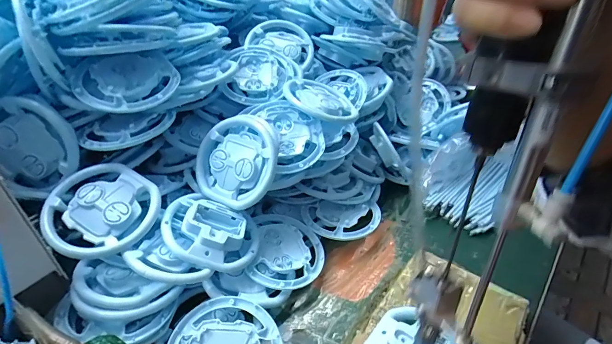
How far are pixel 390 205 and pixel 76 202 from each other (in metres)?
0.392

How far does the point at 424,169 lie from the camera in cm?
51.6

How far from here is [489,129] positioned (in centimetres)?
18.1

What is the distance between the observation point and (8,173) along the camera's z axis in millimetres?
364

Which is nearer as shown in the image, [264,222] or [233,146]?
[233,146]

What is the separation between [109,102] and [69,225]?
0.126 meters

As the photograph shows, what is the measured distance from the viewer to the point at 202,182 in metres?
0.404

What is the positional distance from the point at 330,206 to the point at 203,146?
189mm

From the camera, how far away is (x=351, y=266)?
1.395ft

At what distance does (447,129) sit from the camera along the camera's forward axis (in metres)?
0.553

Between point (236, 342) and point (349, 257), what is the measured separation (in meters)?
0.177

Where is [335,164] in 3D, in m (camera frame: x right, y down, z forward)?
(0.038, -0.009, 0.435)

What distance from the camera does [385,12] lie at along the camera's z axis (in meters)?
0.571

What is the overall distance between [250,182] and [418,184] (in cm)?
27.6

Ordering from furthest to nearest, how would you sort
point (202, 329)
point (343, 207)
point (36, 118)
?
point (343, 207) → point (36, 118) → point (202, 329)

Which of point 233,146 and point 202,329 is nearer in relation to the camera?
point 202,329

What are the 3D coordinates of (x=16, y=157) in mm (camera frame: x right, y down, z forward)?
(-302, -15, 356)

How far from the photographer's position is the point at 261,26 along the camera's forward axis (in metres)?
0.524

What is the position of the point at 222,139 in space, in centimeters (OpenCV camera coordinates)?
(-9.9, -3.9, 40.4)

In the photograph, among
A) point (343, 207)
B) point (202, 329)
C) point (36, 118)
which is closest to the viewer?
point (202, 329)

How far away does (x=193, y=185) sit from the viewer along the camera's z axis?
0.418 metres

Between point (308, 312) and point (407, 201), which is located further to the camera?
point (407, 201)

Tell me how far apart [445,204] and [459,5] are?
1.208 feet
